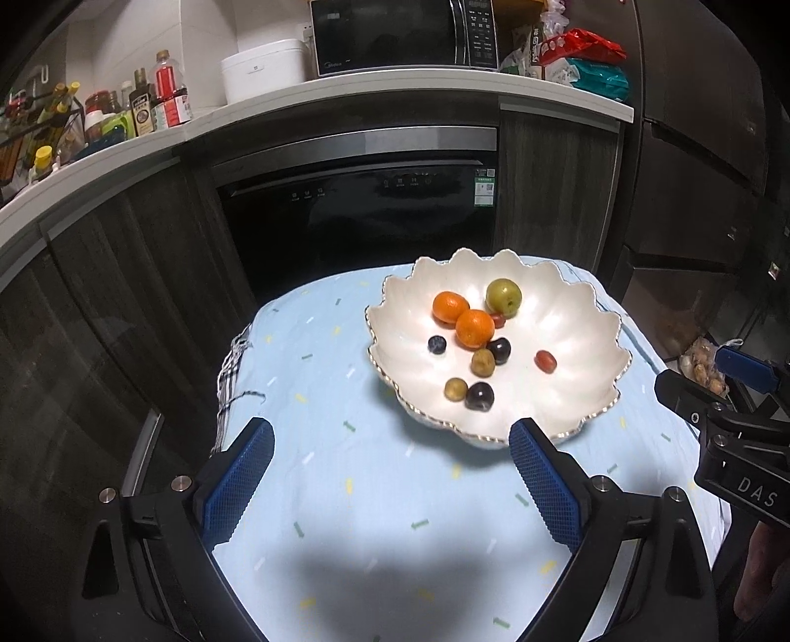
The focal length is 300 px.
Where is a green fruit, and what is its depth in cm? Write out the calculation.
Position in the image: (503, 295)
Edge pixels: (496, 314), (510, 279)
Apparent span = √((510 - 496)² + (314 - 279)²) = 38 px
Actual span ≈ 4.8 cm
Distance = focal length · actual span / apparent span = 300 · 4.8 / 38 = 37.9 cm
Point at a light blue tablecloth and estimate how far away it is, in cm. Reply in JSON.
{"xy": [345, 484], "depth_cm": 24.6}
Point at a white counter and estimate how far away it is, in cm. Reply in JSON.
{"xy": [395, 80], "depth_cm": 38.0}
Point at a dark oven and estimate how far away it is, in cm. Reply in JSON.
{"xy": [360, 217], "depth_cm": 59.7}
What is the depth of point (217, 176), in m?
0.494
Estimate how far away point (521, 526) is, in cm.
20.0
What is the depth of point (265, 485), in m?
0.243
